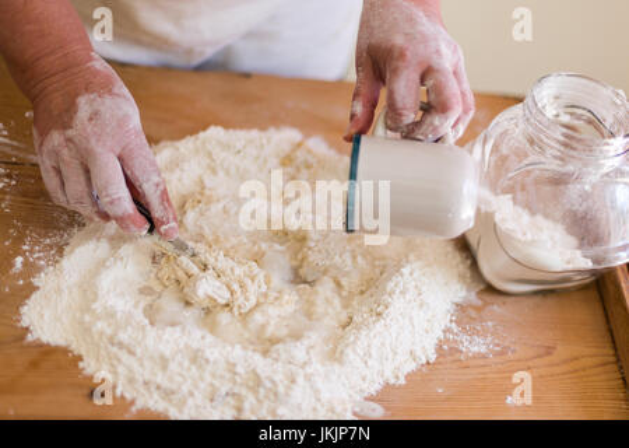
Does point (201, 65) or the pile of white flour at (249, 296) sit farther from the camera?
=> point (201, 65)
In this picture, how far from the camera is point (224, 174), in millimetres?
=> 853
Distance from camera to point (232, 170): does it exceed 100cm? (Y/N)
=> N.
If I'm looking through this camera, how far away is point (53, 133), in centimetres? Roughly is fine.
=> 74
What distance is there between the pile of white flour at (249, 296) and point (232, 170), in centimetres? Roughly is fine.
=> 15
